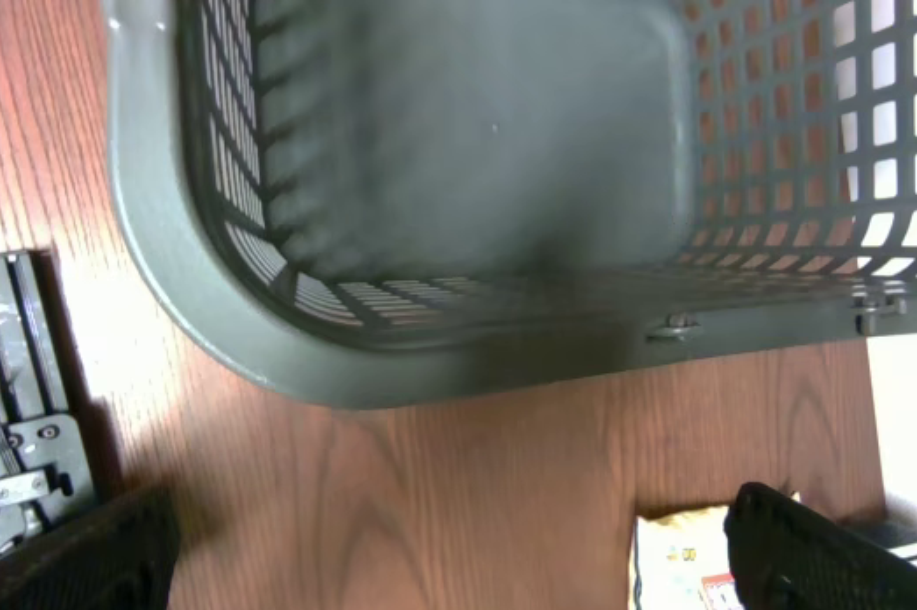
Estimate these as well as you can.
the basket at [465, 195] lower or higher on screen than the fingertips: Higher
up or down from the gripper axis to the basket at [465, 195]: Down
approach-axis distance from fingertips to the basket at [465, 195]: 36 cm
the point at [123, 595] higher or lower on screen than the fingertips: Lower
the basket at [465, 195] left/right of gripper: Right
